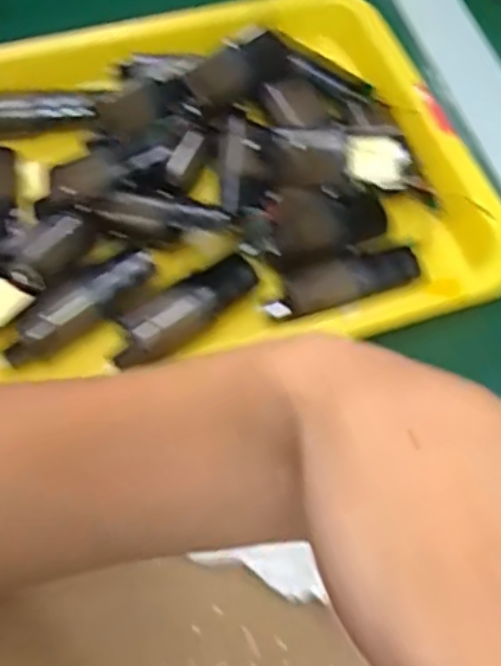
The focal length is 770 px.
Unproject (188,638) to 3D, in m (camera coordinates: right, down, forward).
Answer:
(-0.026, 0.125, 0.360)

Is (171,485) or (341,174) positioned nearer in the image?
(171,485)

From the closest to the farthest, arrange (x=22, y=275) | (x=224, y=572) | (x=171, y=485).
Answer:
1. (x=171, y=485)
2. (x=224, y=572)
3. (x=22, y=275)

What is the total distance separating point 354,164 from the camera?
44.5 cm

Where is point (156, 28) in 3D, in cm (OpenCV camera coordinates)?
(-6.5, -20.9, 50.2)

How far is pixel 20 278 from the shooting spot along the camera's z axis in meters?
0.410

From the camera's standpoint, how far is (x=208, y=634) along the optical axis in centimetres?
36.1

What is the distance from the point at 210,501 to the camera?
215 mm

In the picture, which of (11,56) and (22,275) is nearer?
(22,275)

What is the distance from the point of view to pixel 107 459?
22.3 cm

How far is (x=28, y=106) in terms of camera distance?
0.481 metres

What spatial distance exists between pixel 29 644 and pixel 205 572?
0.253 ft

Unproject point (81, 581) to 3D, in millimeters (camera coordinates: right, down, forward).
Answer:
(-73, 104, 368)

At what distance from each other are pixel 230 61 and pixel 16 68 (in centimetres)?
14.2

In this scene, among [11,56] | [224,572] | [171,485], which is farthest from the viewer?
[11,56]

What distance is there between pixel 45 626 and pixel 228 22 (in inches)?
14.63

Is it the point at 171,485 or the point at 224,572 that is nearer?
the point at 171,485

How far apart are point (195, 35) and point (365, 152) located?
0.511ft

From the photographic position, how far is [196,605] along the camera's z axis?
0.365m

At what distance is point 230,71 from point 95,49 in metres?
0.096

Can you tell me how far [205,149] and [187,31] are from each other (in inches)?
4.04

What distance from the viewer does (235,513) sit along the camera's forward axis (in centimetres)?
21.5

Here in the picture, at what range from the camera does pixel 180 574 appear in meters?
0.369
